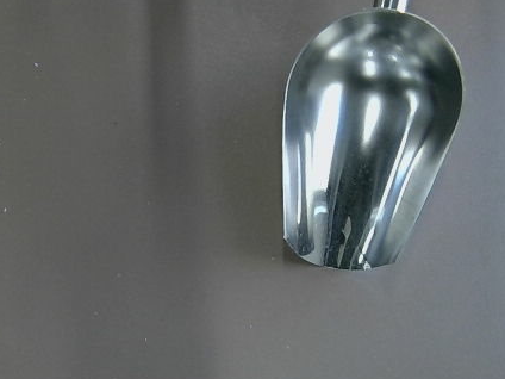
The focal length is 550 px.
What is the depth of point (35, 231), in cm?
35.6
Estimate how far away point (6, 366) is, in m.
0.356
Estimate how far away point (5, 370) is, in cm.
35.6
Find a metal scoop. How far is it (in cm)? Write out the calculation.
Pixel: (373, 97)
Opposite edges: (372, 10), (372, 266)
Apparent size = 266 - 10 = 256 px
Physical size ≈ 14.4 cm
Distance = focal length · physical size / apparent size = 550 · 14.4 / 256 = 30.9 cm
